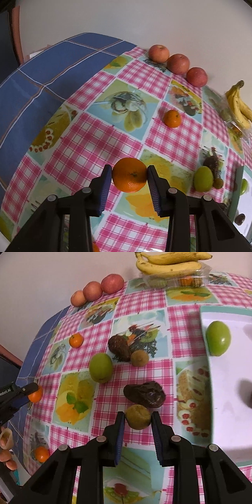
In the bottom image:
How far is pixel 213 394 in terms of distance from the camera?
4.26 inches

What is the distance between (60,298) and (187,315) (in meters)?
0.583

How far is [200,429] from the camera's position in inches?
4.83

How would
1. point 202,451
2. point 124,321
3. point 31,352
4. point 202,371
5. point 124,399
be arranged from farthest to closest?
1. point 31,352
2. point 124,321
3. point 124,399
4. point 202,371
5. point 202,451

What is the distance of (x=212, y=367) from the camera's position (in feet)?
0.463

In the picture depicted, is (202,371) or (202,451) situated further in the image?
(202,371)

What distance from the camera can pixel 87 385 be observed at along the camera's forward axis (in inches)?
8.78

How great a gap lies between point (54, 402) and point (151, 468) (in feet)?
0.773

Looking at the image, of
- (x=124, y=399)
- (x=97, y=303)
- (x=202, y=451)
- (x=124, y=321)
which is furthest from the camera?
(x=97, y=303)

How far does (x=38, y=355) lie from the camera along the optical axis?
0.413m

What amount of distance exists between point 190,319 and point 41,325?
83.2 cm

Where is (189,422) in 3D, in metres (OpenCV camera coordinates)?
(0.076, 0.054, 0.133)

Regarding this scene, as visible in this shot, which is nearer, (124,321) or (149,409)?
(149,409)

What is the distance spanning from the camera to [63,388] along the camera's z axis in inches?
9.88

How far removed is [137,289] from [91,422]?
0.366 metres

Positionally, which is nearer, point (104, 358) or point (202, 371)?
point (202, 371)

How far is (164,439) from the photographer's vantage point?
0.242 ft

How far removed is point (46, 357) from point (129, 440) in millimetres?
379

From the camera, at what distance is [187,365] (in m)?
0.162

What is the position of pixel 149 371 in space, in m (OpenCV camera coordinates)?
(0.035, -0.010, 0.183)

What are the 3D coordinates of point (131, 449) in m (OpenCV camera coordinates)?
(0.006, 0.094, 0.147)

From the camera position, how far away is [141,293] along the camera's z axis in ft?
0.938

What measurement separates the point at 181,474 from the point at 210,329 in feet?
0.545
